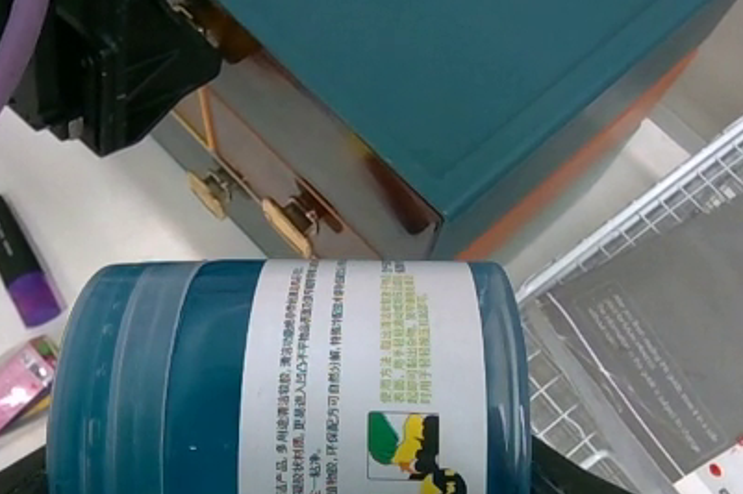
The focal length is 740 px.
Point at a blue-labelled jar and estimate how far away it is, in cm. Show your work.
Pixel: (289, 441)
Edges: (48, 438), (528, 445)
Apparent size = sqrt((528 - 48)**2 + (445 - 438)**2) = 480 px
Real size ~ 6.7 cm
Depth = focal length * real size / apparent size = 740 * 6.7 / 480 = 10.3 cm
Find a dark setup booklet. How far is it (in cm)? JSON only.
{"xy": [738, 348], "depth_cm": 28.0}
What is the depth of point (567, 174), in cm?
41.0
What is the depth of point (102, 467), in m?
0.102
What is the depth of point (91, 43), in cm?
26.0
